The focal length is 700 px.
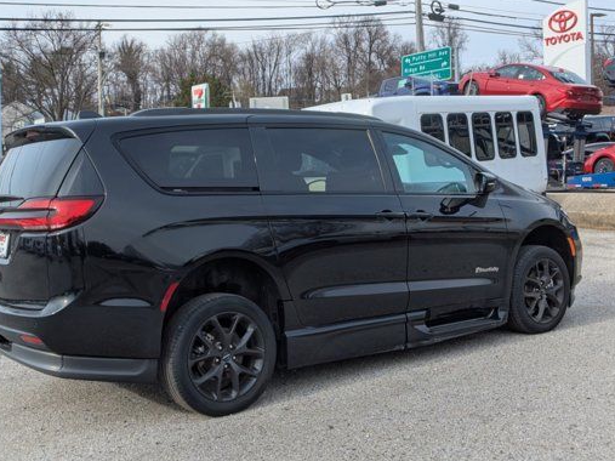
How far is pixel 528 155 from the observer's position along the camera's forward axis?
1480 cm

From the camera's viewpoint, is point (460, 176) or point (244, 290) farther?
point (460, 176)

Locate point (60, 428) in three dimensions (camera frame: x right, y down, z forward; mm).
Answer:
(-1443, 1157, 4090)

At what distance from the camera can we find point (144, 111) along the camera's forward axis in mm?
4504

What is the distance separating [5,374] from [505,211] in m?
4.09

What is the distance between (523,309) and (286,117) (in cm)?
261

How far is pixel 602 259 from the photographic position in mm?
10646

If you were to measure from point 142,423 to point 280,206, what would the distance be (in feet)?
5.12

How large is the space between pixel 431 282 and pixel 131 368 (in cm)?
233

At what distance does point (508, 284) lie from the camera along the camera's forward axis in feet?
19.0

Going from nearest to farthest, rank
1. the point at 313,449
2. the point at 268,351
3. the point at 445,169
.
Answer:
1. the point at 313,449
2. the point at 268,351
3. the point at 445,169

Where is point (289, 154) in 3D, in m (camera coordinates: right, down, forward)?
(-0.12, -0.51, 4.73)

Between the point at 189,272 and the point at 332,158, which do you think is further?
the point at 332,158

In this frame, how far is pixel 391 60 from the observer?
3122 inches

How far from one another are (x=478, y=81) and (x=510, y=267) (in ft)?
49.2

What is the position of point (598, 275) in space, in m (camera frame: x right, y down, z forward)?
(3.73, 0.58, 9.09)

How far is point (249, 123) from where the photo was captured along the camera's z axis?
183 inches

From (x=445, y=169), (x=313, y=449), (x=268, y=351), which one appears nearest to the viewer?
(x=313, y=449)

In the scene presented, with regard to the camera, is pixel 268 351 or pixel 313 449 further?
pixel 268 351

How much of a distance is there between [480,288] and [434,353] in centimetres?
63

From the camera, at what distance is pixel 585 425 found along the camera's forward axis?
3.93 meters

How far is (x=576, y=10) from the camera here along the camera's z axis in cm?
2969

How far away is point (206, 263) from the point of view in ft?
13.8
